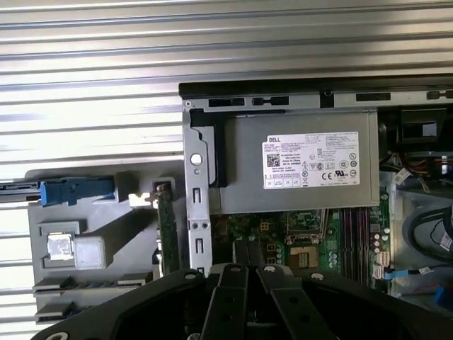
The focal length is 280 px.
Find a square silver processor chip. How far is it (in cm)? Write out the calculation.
Location: (60, 249)
Opposite edges: (59, 233), (61, 260)
Size in the image = √((61 − 59)² + (260 − 233)²) = 27 px
Actual size ≈ 3.5 cm
Distance from the camera = focal length × actual size ÷ size in the image = 280 × 3.5 ÷ 27 = 36.3 cm
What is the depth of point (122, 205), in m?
0.37
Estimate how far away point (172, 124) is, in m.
0.38
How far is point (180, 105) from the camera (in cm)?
37.5
